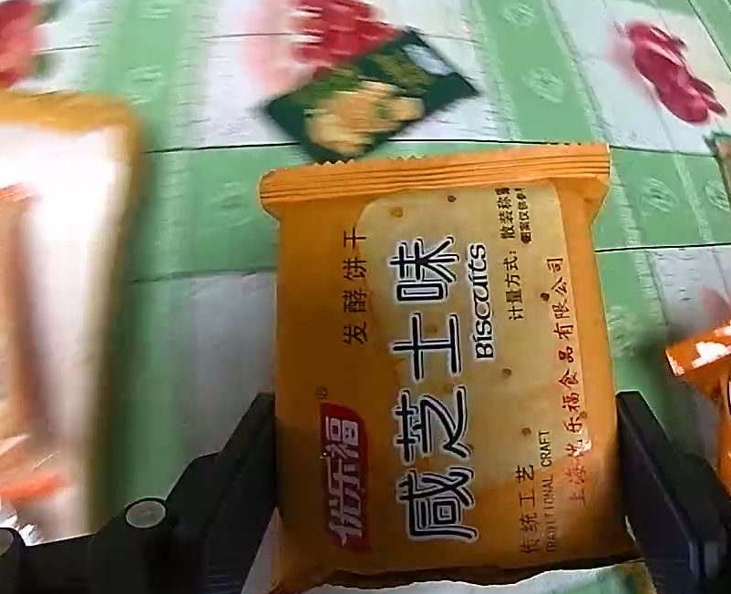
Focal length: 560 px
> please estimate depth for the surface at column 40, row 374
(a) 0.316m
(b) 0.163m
b
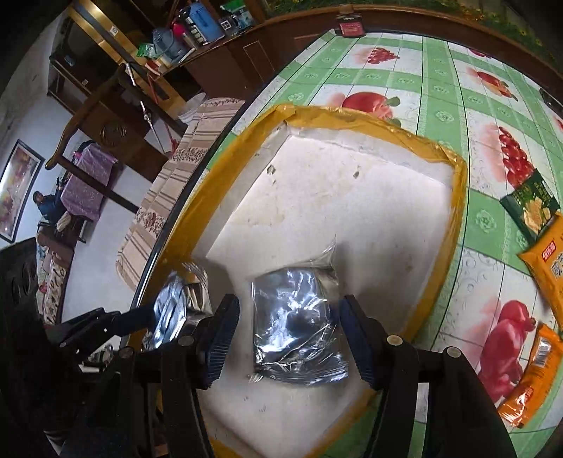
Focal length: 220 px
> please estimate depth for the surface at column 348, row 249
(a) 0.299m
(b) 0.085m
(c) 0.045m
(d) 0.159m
d
